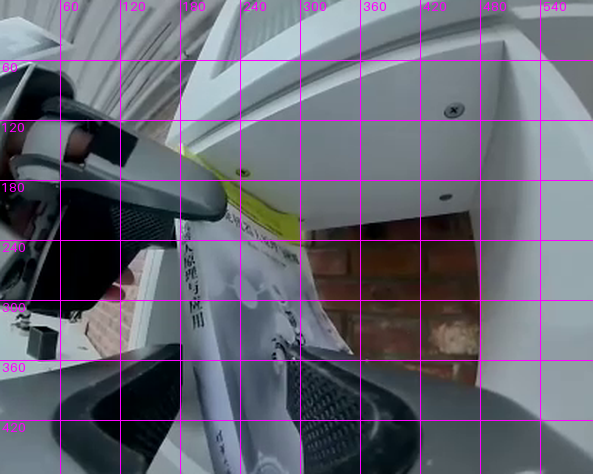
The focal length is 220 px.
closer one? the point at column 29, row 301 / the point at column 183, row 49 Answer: point at column 29, row 301
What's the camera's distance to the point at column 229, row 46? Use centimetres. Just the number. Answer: 23
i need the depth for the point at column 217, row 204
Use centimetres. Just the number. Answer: 12
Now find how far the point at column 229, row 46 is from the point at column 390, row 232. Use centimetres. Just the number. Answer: 37
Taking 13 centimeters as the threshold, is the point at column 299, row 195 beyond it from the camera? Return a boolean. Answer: True
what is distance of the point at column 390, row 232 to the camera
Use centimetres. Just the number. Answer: 39
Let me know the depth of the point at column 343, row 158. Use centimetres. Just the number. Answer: 20
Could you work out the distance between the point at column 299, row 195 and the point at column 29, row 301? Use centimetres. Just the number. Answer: 26
